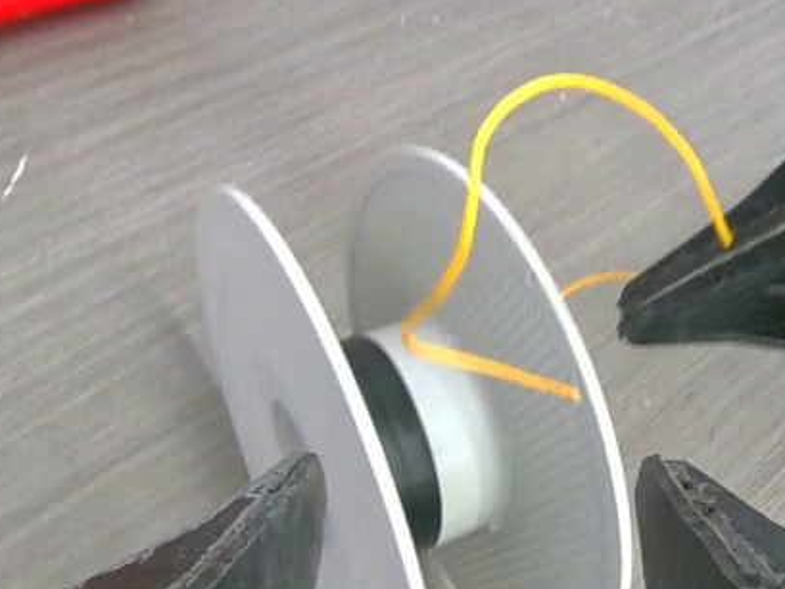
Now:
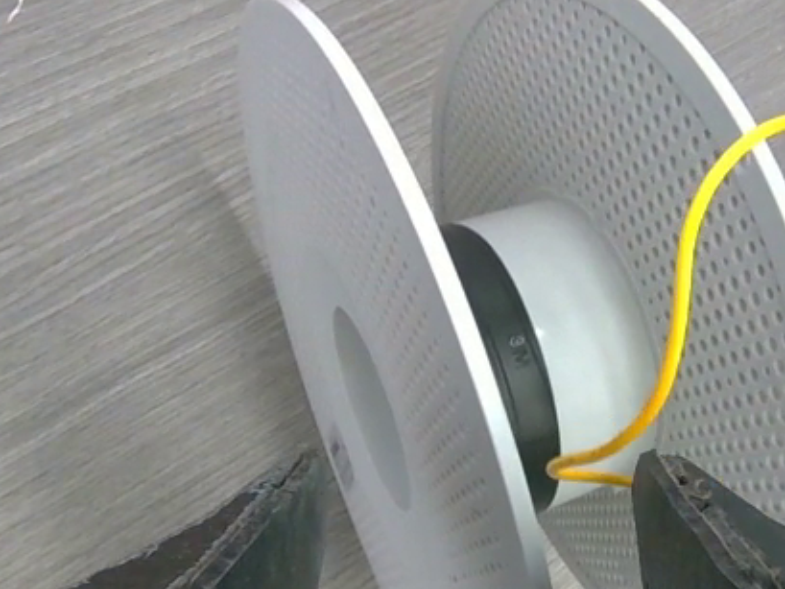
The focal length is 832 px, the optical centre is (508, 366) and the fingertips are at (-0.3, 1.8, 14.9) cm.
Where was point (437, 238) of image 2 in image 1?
[340, 351]
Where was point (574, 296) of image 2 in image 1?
[448, 387]
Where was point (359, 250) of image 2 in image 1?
[291, 357]
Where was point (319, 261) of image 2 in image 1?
[260, 368]
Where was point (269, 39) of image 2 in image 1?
[217, 217]
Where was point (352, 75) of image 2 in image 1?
[278, 242]
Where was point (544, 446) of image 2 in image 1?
[428, 493]
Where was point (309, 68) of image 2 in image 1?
[247, 236]
